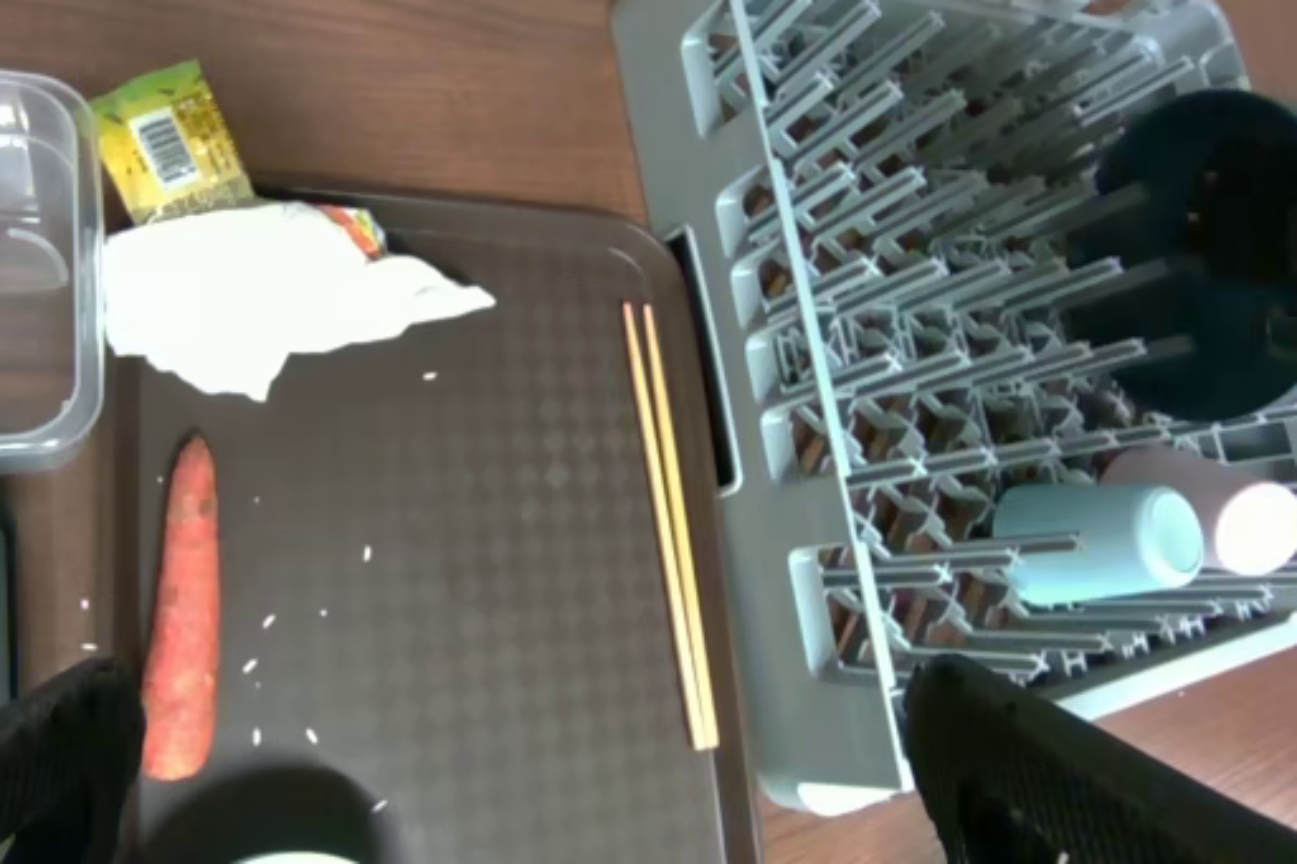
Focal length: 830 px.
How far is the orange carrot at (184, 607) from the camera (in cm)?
32.8
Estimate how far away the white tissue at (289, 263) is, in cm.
36.6
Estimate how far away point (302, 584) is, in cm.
36.7
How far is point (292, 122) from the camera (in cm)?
41.7
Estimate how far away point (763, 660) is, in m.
0.421
